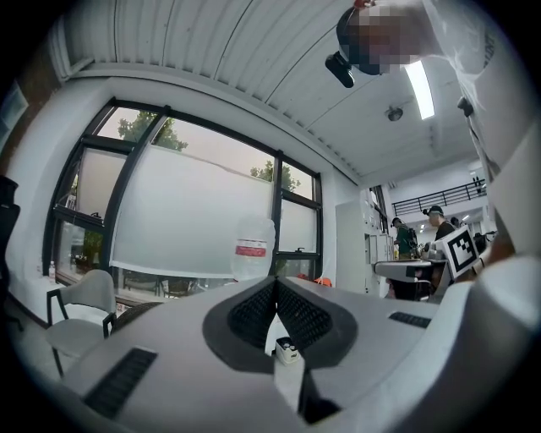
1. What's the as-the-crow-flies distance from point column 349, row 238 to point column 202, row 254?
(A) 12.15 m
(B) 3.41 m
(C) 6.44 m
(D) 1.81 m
(D)
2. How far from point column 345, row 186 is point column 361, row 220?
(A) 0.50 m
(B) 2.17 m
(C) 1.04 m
(C)
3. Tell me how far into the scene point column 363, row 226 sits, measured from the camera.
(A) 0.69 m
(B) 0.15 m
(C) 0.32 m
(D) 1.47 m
(D)
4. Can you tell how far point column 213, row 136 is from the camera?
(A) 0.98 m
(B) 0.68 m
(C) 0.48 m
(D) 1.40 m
(D)
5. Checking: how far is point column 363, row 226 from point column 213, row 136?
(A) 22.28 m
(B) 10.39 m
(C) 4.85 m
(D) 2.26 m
(D)
